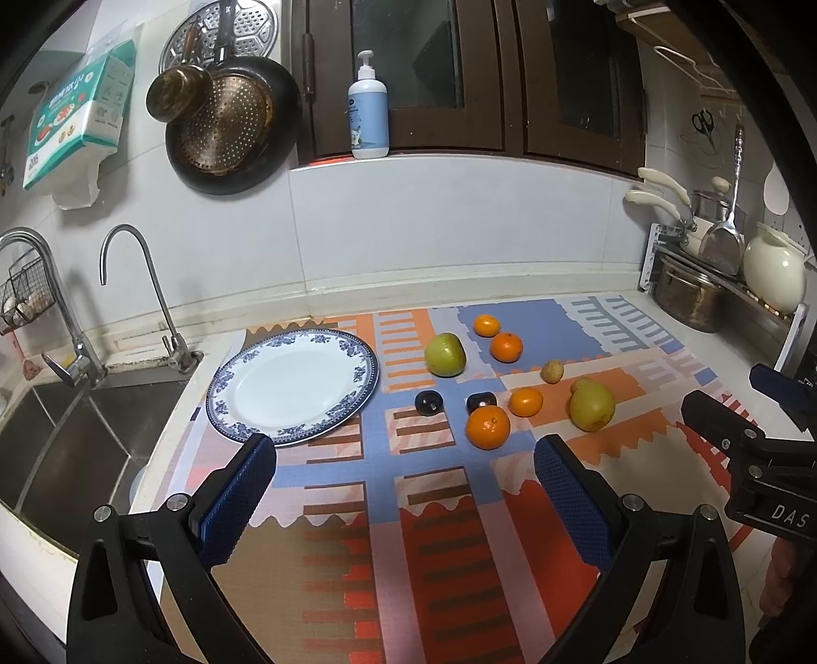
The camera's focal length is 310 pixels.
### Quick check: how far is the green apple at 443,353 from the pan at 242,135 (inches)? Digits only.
15.6

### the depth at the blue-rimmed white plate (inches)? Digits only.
14.1

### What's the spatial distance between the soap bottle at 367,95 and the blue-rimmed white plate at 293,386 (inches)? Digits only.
16.6

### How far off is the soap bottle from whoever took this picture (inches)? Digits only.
13.7

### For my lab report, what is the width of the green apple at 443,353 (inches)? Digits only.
1.8

